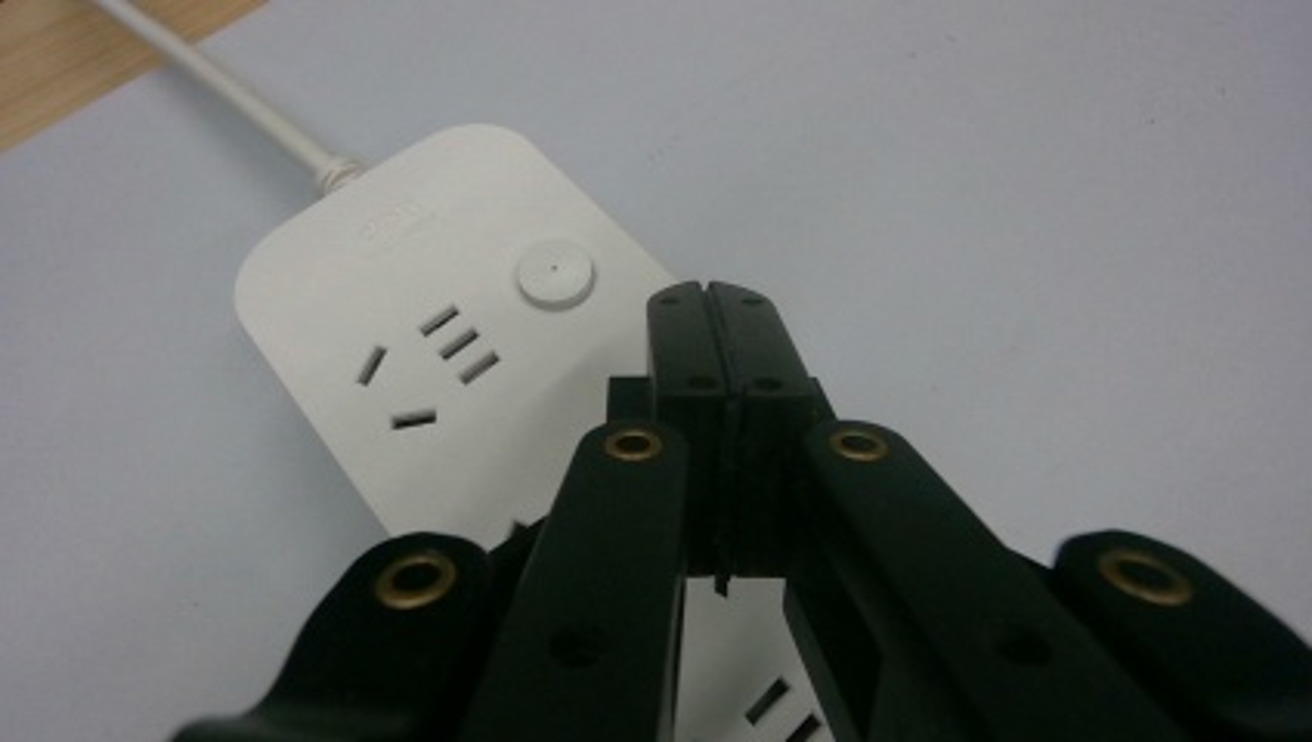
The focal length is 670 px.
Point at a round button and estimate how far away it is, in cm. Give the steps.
Position in the image: (552, 270)
Edges: (518, 275), (592, 275)
Size in the image = 592 - 518 = 74 px
Actual size ≈ 1.4 cm
Distance from the camera = focal length · actual size / size in the image = 670 · 1.4 / 74 = 12.7 cm
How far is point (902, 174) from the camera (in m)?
0.178
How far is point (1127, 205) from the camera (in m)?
0.174
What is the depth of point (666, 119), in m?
0.185
